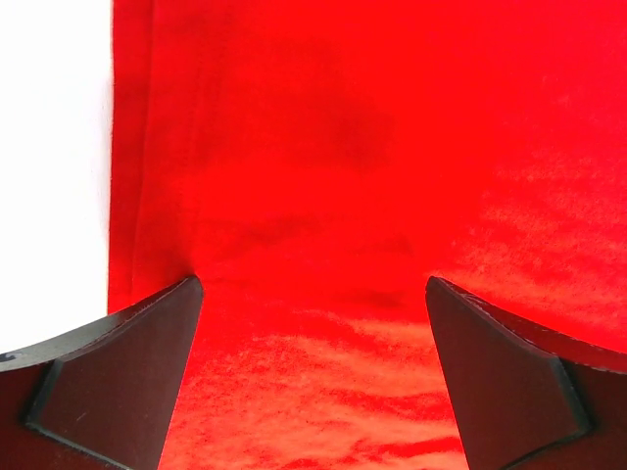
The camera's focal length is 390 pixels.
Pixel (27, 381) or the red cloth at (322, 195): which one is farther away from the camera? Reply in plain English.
The farther one is the red cloth at (322, 195).
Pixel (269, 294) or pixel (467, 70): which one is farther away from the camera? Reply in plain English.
The farther one is pixel (269, 294).
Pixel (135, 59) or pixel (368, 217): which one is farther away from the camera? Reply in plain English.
The farther one is pixel (368, 217).
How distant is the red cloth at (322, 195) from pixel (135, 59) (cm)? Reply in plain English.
Estimated: 7.1 cm.
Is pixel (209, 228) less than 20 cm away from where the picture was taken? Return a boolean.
true
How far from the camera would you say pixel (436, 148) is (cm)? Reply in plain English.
13.1 cm, roughly.
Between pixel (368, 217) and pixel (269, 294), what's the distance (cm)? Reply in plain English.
It comes to 4.9 cm.
